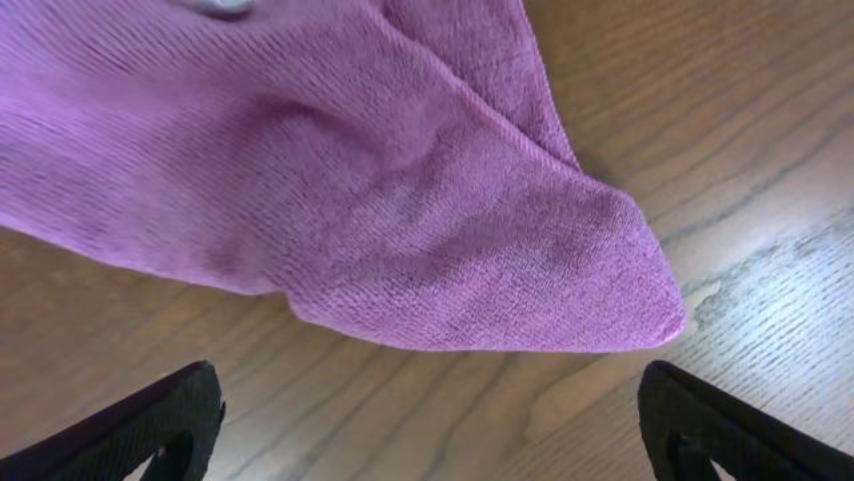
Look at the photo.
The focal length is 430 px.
Input: How far must the arm move sideways so the gripper is aligned with the purple cloth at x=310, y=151? Report lengths in cm. Format: JSON Count right as positive.
Output: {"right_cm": -3.8}
Input: How far ahead of the fingertips is the purple cloth, measured along the gripper's pointing direction? Report lengths in cm. Format: JSON
Output: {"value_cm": 7.1}
